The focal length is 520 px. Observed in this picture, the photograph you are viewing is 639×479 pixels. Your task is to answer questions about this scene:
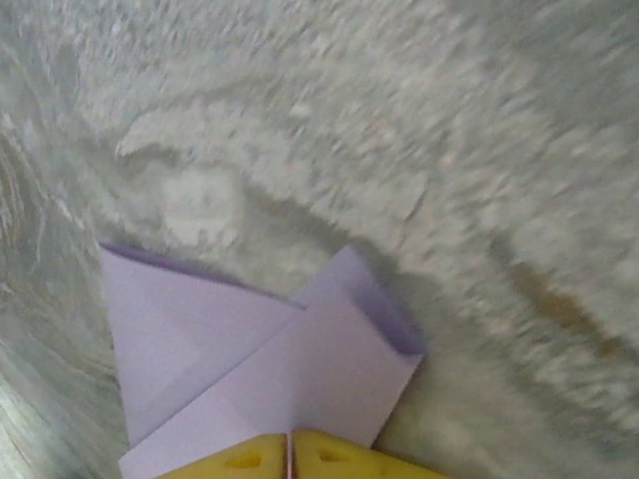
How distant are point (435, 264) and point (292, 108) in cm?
3.1

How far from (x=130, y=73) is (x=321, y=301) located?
0.193ft

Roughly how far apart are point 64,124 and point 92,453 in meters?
0.105

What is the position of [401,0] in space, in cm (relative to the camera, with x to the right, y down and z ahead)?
(1.0, -2.8, 6.3)

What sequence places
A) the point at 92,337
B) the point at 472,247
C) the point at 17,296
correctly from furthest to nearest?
the point at 17,296
the point at 92,337
the point at 472,247

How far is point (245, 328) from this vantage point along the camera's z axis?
8.9 cm

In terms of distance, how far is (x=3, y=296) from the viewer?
0.583 ft

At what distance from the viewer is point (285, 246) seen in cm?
8.4

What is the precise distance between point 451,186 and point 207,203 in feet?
0.154

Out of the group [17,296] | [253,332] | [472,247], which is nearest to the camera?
[472,247]

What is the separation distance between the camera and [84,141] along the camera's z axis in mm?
117

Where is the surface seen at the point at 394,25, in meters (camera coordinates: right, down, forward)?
(0.009, -0.026, 0.064)

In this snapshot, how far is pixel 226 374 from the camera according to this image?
9.2 cm

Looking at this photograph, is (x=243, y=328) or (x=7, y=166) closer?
(x=243, y=328)

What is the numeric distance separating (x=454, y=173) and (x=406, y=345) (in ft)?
0.084

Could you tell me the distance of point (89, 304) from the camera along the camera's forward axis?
0.135 m

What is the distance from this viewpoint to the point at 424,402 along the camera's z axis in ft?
0.242

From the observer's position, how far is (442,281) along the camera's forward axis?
6.8cm

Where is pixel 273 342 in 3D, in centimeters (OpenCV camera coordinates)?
(-0.8, 1.7, 8.5)

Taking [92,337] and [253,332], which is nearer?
[253,332]

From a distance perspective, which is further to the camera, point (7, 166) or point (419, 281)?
point (7, 166)

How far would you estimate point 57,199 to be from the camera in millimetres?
132

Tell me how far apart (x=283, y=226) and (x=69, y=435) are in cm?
13.6
